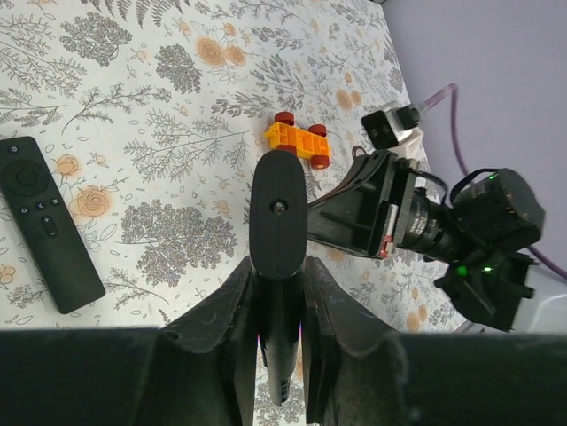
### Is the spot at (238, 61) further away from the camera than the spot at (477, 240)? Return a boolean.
True

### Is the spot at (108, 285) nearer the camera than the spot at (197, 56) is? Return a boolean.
True

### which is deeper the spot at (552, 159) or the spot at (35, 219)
spot at (552, 159)

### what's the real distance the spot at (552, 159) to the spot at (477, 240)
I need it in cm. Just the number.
46.6

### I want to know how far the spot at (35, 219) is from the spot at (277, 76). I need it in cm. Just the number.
37.9

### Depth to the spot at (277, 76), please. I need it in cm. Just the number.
56.5

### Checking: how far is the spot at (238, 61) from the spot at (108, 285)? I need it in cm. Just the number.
33.5

